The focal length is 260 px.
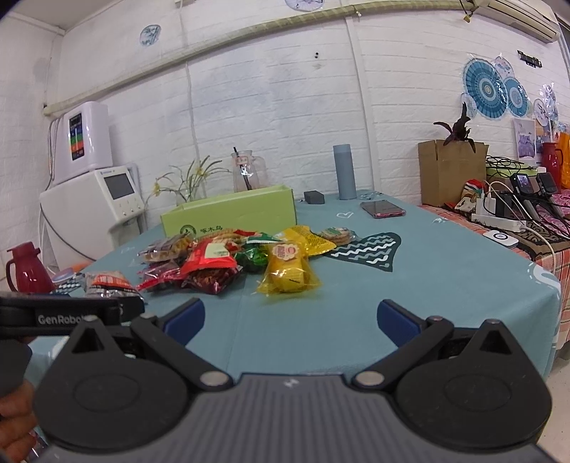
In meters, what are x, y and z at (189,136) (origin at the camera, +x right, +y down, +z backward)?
(-0.419, -0.405, -0.971)

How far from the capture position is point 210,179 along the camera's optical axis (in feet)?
3.353

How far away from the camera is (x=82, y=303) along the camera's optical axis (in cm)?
11.9

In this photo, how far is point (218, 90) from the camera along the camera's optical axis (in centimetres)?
92.4

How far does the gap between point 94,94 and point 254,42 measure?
2.549 ft

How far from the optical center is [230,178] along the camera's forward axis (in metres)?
1.024

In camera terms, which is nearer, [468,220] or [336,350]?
[336,350]

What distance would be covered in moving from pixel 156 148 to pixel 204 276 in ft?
2.914

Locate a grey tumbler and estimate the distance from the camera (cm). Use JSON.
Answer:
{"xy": [346, 171], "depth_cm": 86.4}

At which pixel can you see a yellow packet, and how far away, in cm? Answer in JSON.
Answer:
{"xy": [287, 272], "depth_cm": 30.9}

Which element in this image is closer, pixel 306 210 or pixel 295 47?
pixel 306 210

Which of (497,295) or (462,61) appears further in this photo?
(462,61)

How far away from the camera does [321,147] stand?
998 mm

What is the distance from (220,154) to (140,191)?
15.85 inches

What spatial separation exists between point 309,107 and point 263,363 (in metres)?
0.967

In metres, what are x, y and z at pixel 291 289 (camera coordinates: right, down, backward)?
(-0.002, 0.063, -0.312)

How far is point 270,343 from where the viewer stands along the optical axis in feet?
0.764

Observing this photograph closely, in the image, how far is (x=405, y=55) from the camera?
2.887 ft

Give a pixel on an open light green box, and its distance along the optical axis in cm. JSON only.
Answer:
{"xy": [228, 217], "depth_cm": 54.0}

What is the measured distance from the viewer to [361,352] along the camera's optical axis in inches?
8.00

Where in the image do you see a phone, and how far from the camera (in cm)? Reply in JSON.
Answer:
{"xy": [383, 209], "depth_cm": 63.1}
